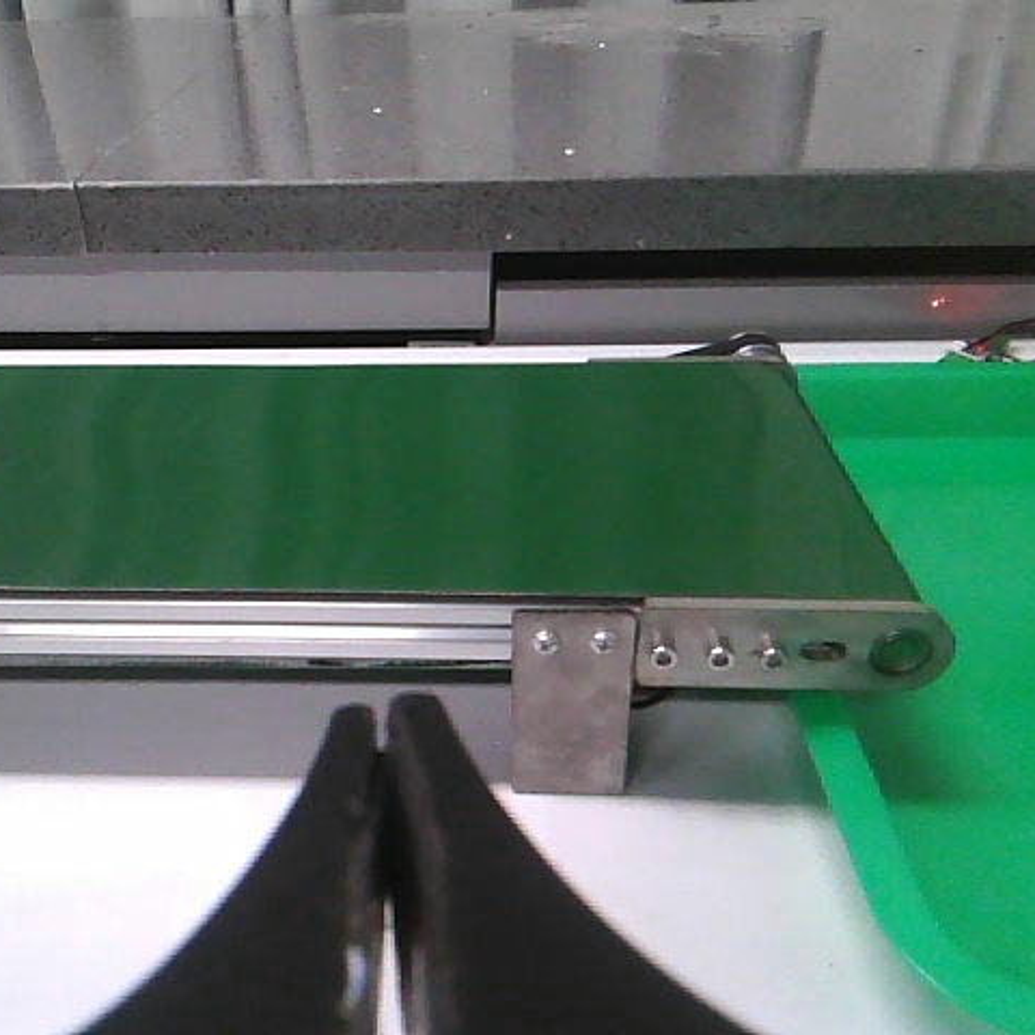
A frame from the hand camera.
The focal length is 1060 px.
From the look of it, the metal end bracket is 11.9 inches from the camera.
From the lens, the green tray is about 13.4 inches away.
Edge to edge, the metal end bracket spans 1.3 inches.
The distance from the metal end bracket seen at (578, 695) to the green tray seen at (956, 712) is 5.2 inches.
